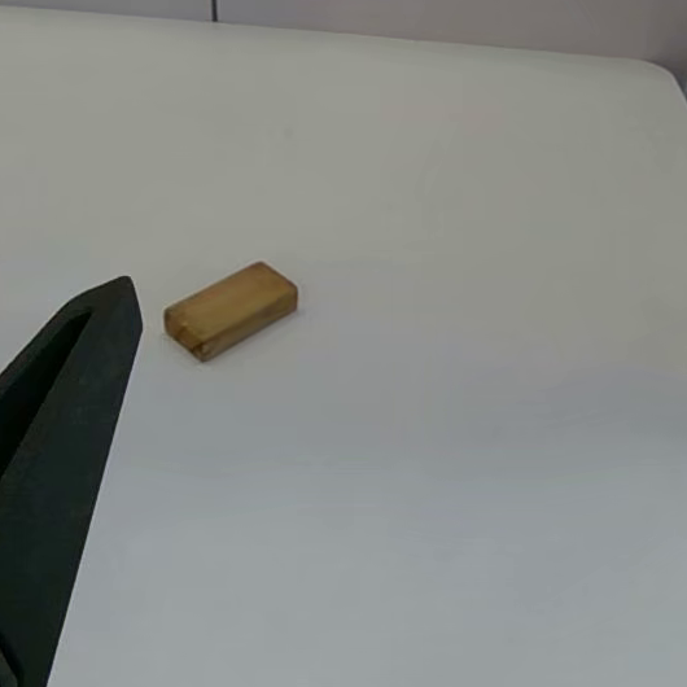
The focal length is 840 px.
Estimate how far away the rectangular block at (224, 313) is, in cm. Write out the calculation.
Actual size ~ 6.3 cm
Opposite edges: (176, 340), (287, 278)
Size in the image = sqrt((287 - 176)**2 + (340 - 278)**2) = 127 px
Distance from the camera = focal length * actual size / size in the image = 840 * 6.3 / 127 = 41.7 cm
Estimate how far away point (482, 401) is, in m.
0.378
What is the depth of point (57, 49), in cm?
63.2
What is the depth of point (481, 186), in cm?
52.6
